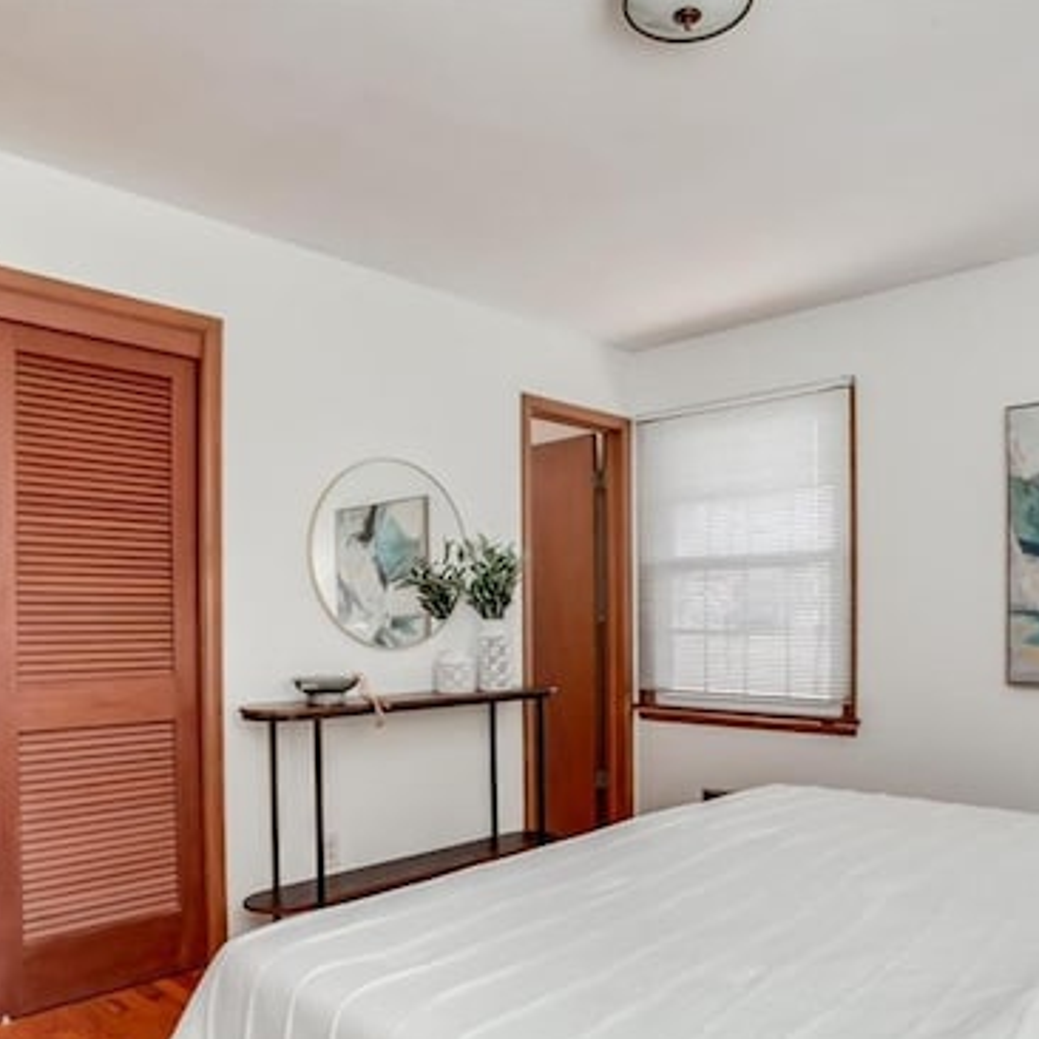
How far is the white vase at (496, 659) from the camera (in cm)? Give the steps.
Edges: (495, 619), (495, 690)
Physical size ≈ 28.7 cm
Size in pixels = 690 - 619 = 71 px
Focal length ≈ 900 px
Depth = focal length · physical size / size in pixels = 900 · 28.7 / 71 = 363.8 cm
